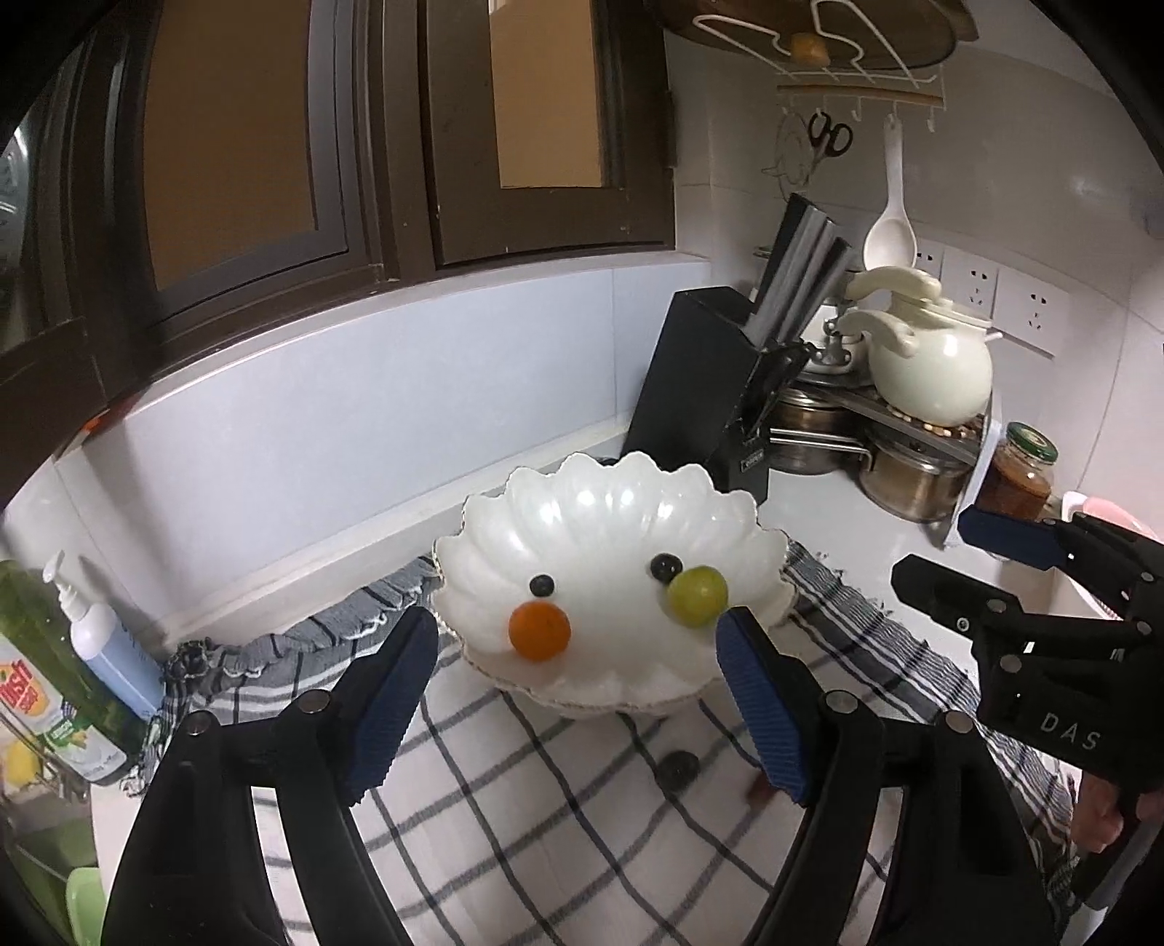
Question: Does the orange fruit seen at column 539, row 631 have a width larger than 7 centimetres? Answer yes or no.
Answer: No.

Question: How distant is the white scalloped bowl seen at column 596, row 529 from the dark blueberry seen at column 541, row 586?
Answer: Around 9.2 centimetres.

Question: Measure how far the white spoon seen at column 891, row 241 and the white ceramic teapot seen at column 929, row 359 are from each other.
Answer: Estimated: 16.7 centimetres.

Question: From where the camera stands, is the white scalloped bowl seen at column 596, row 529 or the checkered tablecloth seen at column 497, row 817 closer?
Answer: The checkered tablecloth is nearer the lens.

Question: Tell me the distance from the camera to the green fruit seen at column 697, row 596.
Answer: I'd say 32.2 centimetres.

